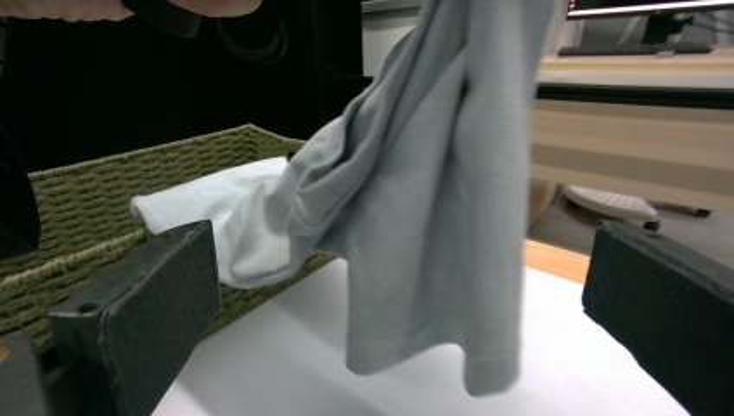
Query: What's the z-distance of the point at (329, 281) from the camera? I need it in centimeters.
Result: It's about 40.8 centimeters away.
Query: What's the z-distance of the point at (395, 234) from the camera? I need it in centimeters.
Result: It's about 15.7 centimeters away.
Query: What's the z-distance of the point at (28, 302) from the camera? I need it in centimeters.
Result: It's about 23.7 centimeters away.
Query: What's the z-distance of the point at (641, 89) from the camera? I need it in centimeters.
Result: It's about 85.6 centimeters away.
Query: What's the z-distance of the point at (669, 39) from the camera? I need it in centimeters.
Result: It's about 140.9 centimeters away.
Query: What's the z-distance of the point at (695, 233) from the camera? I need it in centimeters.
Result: It's about 155.5 centimeters away.
